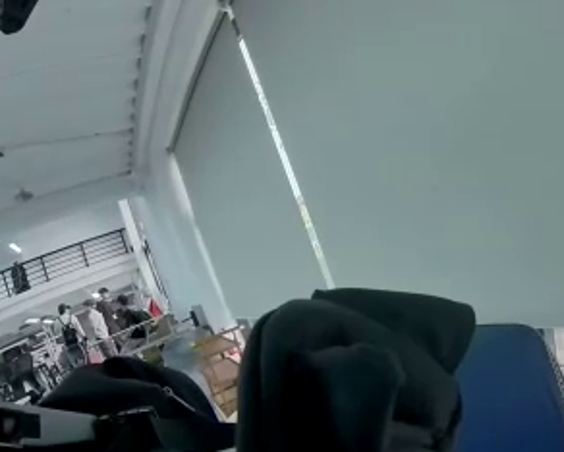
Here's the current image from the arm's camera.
The photo places point (551, 149) at a depth of 51.9 cm.
In camera coordinates, point (535, 111) has a depth of 53.4 cm.
Checking point (329, 80) against point (230, 211), the farther from the camera turns out to be point (230, 211).
